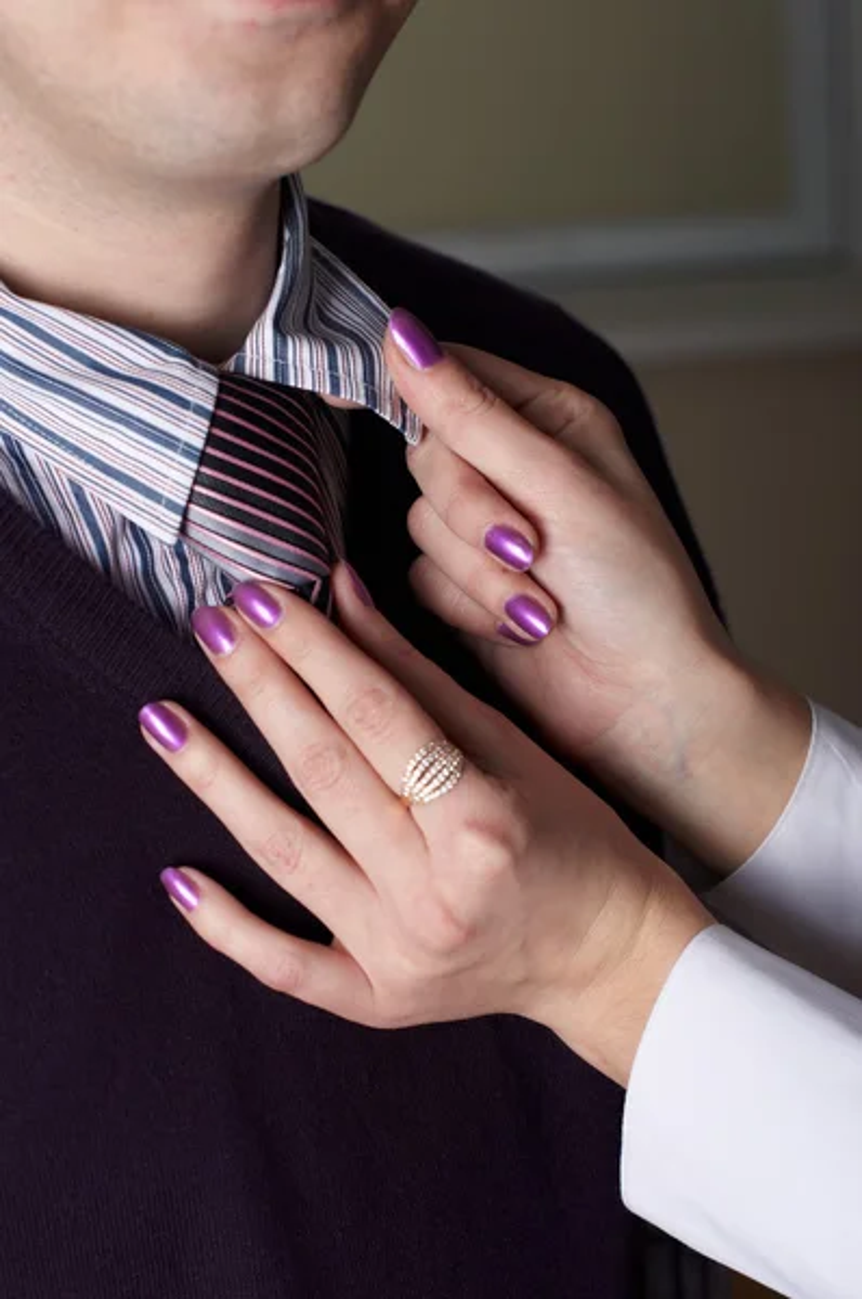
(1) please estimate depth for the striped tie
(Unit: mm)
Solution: About 823 millimeters.
